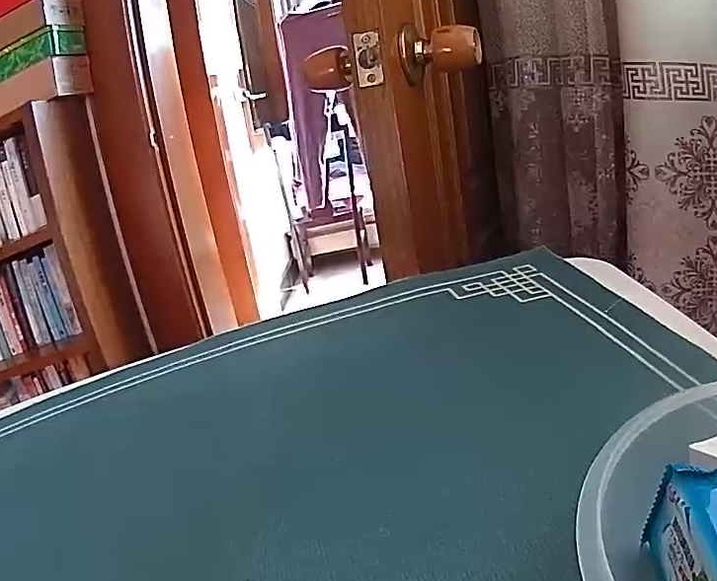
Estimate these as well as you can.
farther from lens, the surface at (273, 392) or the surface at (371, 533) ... The surface at (273, 392)
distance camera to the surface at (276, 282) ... 3046 mm
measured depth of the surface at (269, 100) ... 3096 mm
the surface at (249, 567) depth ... 262 mm
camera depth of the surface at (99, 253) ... 1258 mm
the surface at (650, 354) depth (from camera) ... 367 mm
